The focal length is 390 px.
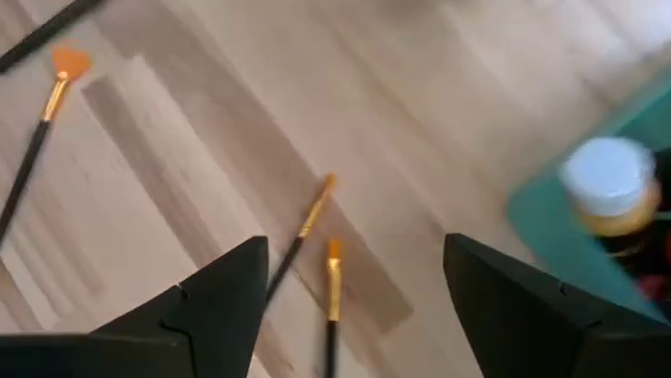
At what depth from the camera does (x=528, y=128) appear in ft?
0.816

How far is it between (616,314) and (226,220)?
197 mm

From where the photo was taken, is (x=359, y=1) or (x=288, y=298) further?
(x=359, y=1)

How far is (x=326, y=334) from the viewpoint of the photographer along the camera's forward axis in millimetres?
220

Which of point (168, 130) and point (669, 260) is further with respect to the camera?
point (168, 130)

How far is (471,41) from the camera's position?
0.257 m

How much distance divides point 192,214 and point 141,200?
3.2 centimetres

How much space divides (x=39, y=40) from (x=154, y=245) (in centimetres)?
15.2

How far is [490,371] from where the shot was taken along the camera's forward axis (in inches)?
3.33

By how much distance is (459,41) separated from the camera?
0.256 metres

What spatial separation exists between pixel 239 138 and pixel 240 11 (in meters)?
0.087

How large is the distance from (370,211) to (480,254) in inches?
5.69

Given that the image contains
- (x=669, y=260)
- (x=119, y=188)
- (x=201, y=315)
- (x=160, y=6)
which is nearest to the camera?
(x=201, y=315)

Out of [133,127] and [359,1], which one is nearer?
[133,127]

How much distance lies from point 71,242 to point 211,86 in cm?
12.4

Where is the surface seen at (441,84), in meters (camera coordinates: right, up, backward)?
(0.068, 0.068, -0.250)

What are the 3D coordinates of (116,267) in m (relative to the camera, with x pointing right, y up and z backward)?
(-0.126, -0.045, -0.219)

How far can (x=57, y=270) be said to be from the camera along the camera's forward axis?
0.710 ft

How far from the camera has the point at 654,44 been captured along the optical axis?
265 mm

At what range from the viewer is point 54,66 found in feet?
0.772

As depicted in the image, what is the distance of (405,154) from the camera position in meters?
0.241

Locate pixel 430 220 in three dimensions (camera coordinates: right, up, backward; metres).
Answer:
(0.057, -0.019, -0.235)

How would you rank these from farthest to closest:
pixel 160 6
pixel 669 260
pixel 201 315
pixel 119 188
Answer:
1. pixel 160 6
2. pixel 119 188
3. pixel 669 260
4. pixel 201 315
